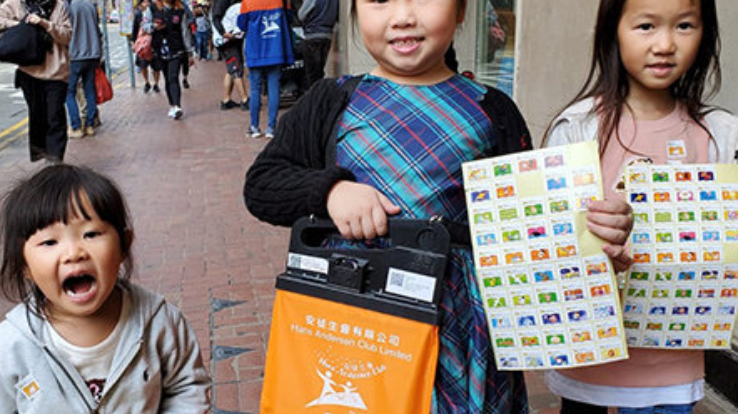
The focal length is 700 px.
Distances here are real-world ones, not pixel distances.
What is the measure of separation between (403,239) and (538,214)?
0.82 feet

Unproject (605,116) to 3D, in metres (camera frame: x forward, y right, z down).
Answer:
(1.78, 0.59, -0.23)

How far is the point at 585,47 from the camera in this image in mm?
3741

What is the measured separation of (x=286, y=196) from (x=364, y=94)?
274 millimetres

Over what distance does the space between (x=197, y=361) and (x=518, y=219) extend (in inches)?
35.8

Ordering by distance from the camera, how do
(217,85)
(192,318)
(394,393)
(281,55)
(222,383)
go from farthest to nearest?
(217,85), (281,55), (192,318), (222,383), (394,393)

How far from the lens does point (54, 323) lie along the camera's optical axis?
61.1 inches

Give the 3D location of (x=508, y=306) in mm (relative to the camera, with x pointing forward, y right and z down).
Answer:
(1334, 261, 186)

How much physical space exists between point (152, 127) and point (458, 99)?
9.02m

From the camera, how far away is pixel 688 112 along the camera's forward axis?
1786 millimetres

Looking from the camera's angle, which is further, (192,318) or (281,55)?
(281,55)

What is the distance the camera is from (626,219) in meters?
1.29

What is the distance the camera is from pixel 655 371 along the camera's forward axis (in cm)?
177

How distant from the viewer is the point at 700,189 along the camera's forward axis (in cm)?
155

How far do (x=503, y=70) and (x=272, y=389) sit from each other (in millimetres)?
4647

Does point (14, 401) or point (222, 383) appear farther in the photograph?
point (222, 383)

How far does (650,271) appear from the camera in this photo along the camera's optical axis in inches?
62.1

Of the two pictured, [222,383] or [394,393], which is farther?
[222,383]

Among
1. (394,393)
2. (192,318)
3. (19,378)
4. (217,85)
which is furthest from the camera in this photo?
(217,85)

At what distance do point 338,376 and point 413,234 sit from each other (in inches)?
11.5

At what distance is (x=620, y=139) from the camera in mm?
1773

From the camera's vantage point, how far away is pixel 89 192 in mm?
1490

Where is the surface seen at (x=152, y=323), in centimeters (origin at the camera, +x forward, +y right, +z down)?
(164, -50, 27)
